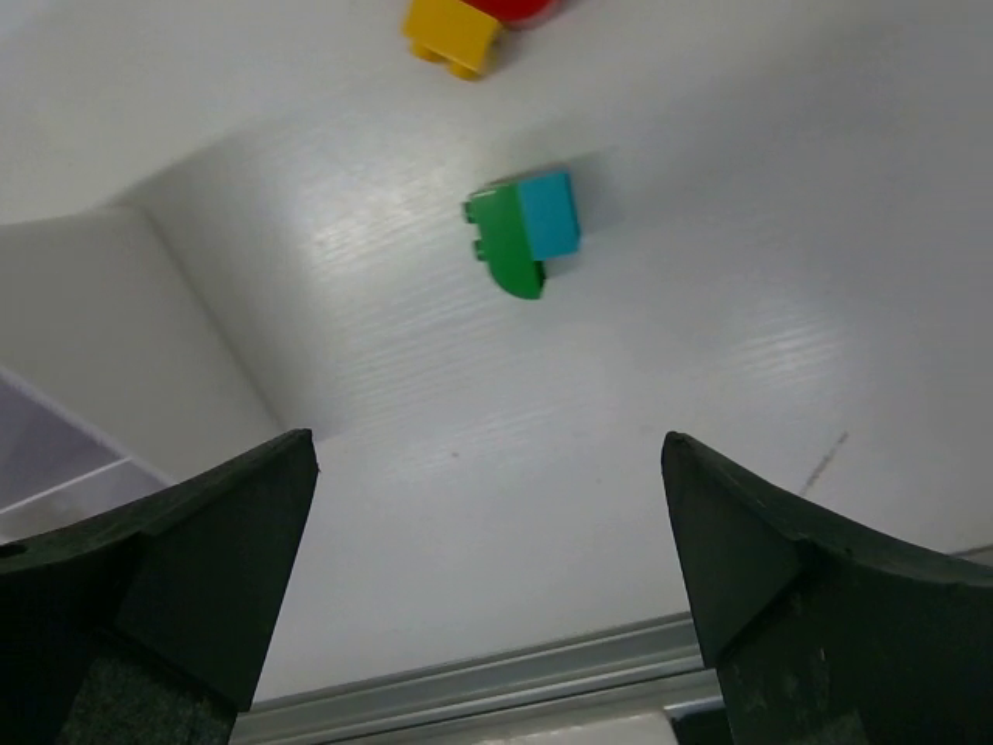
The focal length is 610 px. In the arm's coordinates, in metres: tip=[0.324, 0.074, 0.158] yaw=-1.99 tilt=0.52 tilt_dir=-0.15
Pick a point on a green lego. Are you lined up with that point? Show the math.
Green lego: pixel (491, 208)
Going straight down, the gripper lands at: (547, 296)
Gap right in the picture ≈ -0.020 m
Gap up in the picture ≈ 0.043 m
Picture right, in the arm's axes = (cos(yaw), sin(yaw)) = (cos(-1.99), sin(-1.99)) = (-0.407, -0.913)
Picture up, in the arm's axes = (-sin(yaw), cos(yaw)) = (0.913, -0.407)
Move = gap right × picture right + gap up × picture up = -0.020 × (-0.407, -0.913) + 0.043 × (0.913, -0.407) = (0.047, 0.001) m
Goal = tip + move = (0.324, 0.074) + (0.047, 0.001) = (0.371, 0.075) m
Distance to move = √(0.047² + 0.001²) = 0.047 m
Lined up (within 0.02 m)? 0.047 ≥ 0.02, so no
